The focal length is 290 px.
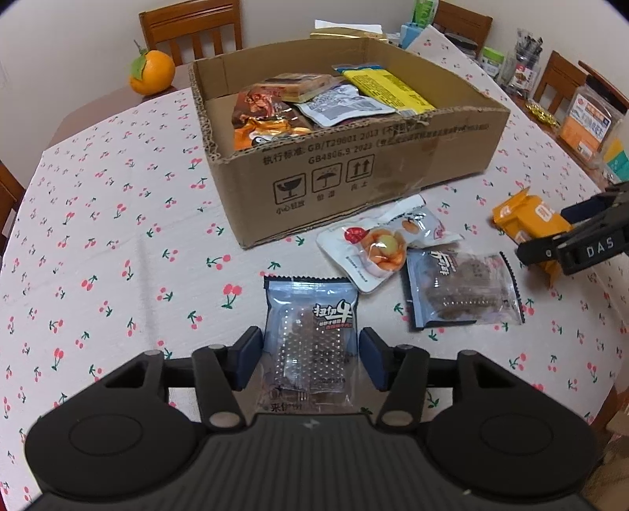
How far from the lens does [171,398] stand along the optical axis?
13.7 cm

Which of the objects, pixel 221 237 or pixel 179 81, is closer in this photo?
pixel 221 237

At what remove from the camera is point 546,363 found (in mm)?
144

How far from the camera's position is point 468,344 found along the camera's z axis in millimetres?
157

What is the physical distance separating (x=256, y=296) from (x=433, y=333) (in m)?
0.11

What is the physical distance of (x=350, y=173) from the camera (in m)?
0.17

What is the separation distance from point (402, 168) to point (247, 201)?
0.11 m

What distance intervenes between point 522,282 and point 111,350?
0.29m

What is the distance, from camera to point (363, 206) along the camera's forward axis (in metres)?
0.21

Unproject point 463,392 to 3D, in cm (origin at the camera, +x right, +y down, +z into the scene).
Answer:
(4.3, 3.6, 6.9)

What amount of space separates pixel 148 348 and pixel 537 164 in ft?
1.44

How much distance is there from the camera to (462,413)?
58mm

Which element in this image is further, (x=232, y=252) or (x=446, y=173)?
(x=446, y=173)

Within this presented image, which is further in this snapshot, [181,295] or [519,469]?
[181,295]

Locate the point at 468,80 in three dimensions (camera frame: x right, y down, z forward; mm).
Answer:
(279, -326, 387)

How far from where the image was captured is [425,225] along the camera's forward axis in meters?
0.19

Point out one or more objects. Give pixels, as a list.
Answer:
- clear packet [312,342]

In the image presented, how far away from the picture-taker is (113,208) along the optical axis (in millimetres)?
220
